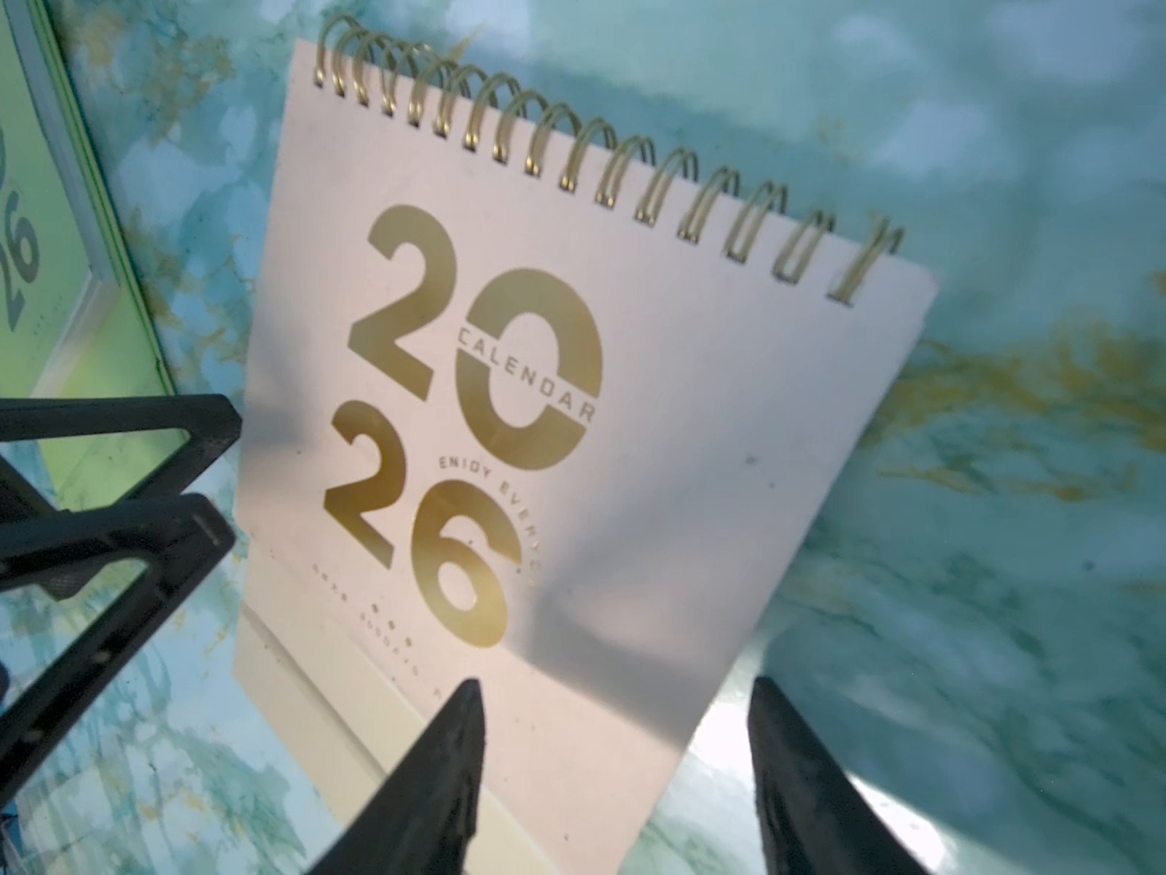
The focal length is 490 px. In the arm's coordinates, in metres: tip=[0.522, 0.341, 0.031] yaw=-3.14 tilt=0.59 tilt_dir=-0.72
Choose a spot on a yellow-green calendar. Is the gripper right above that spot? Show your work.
Yellow-green calendar: at (63, 323)
Going straight down, the gripper lands at: (611, 699)
Error right in the image ~ -0.258 m
Error up in the image ~ 0.079 m
Image right, in the arm's axes = (cos(yaw), sin(yaw)) = (cos(-3.14), sin(-3.14)) = (-1.000, -0.002)
Image up, in the arm's axes = (-sin(yaw), cos(yaw)) = (0.002, -1.000)
Move = error right * image right + error up * image up = -0.258 * (-1.000, -0.002) + 0.079 * (0.002, -1.000) = (0.258, -0.078) m
New position = tip + move = (0.522, 0.341) + (0.258, -0.078) = (0.780, 0.263) m
Length of the move = sqrt(0.258**2 + (-0.078)**2) = 0.270 m
Lined up (within 0.02 m)? 0.270 >= 0.02, so no
